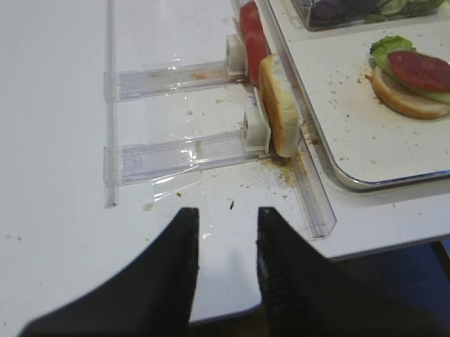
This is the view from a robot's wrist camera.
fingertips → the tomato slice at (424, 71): 0.310 m
